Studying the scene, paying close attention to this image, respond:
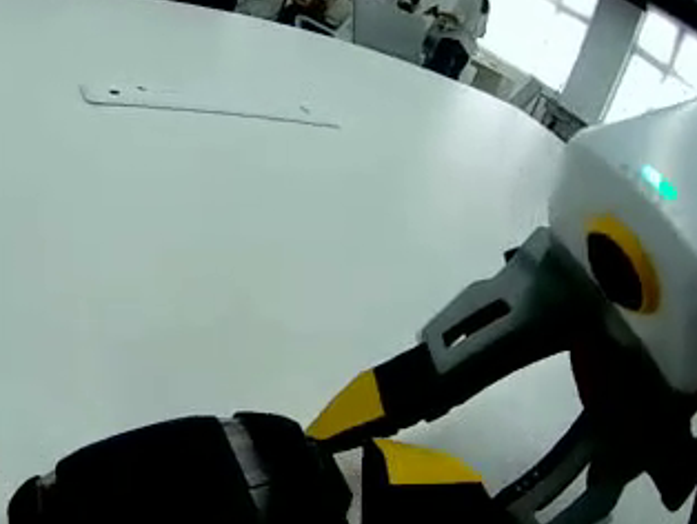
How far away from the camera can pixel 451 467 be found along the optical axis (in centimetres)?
9.7

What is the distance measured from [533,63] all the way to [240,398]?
20.383ft

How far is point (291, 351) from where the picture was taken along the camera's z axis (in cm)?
23.6

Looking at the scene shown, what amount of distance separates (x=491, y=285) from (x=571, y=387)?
22.7cm

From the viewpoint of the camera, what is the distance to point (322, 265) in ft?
1.008

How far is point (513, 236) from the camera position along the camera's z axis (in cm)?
52.8

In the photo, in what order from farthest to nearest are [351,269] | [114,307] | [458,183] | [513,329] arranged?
[458,183]
[351,269]
[114,307]
[513,329]

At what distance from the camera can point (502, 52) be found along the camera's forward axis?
217.89 inches

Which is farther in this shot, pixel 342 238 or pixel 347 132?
pixel 347 132

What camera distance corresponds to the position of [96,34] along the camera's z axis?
50.2cm

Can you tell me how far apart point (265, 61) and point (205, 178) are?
424mm

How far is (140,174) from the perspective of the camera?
0.964ft

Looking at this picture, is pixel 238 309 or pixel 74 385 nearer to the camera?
pixel 74 385

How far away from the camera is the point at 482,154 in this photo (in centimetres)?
78.4

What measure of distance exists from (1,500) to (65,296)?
10.6cm

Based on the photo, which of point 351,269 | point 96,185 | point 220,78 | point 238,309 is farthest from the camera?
point 220,78

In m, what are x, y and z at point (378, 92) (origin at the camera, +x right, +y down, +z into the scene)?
(0.066, -0.298, 0.808)

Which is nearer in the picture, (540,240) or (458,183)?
(540,240)

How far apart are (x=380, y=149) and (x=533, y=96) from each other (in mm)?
5254

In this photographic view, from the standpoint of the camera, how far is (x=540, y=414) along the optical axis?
295 millimetres

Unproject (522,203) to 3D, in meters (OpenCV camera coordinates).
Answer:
(0.264, -0.080, 0.660)

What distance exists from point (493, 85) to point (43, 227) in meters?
5.630

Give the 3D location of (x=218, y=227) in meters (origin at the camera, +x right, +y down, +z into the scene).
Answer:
(-0.082, -0.022, 0.287)
